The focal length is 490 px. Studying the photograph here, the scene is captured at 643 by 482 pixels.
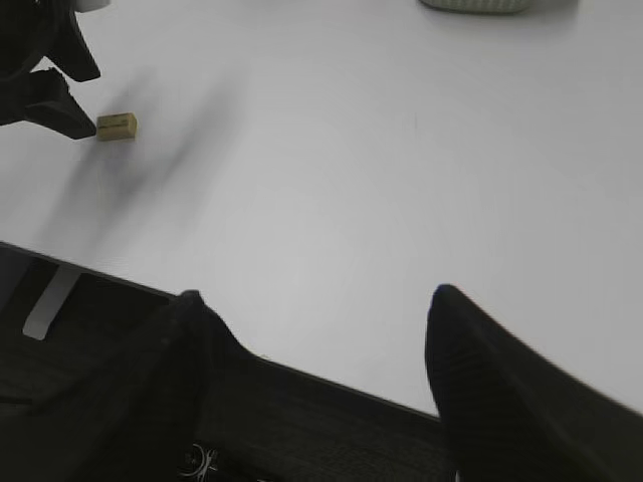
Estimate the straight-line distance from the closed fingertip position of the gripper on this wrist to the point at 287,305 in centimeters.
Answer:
23.9

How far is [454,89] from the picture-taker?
445 mm

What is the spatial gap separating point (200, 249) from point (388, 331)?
15.8cm

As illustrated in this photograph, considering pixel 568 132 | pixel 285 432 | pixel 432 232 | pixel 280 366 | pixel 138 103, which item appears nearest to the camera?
pixel 280 366

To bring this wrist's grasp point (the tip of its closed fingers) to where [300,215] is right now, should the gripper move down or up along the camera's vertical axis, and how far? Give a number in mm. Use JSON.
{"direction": "up", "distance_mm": 31}

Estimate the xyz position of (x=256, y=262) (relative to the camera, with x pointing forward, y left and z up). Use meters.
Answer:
(0.375, 0.051, -0.031)

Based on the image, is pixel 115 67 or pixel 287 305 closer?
pixel 287 305

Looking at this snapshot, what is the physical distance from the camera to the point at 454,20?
49.0cm

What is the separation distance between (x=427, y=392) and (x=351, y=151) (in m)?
0.203

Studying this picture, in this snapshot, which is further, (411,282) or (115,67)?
(115,67)

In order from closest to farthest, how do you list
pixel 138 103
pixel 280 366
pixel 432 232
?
pixel 280 366
pixel 432 232
pixel 138 103

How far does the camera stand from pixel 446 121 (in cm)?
42.7

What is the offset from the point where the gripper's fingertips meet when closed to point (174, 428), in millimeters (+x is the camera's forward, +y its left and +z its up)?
(-24, 28, -15)

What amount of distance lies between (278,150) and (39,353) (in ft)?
2.993

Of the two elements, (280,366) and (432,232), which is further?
(432,232)

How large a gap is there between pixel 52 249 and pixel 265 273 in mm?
177

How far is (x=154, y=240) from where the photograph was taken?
394mm

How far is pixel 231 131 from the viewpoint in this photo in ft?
1.456

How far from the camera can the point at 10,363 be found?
3.457 ft

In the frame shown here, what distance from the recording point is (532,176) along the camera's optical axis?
1.285ft

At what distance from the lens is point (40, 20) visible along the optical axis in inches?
12.14

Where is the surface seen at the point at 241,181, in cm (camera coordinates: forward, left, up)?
(41.5, 6.9, 3.5)

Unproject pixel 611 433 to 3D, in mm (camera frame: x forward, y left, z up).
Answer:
(64, -37, -27)

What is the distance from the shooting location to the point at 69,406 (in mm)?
73

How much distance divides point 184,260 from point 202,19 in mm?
285

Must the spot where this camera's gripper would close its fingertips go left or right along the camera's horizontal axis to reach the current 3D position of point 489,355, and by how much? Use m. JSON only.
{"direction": "right", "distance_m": 0.030}

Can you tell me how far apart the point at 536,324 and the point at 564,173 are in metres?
0.130
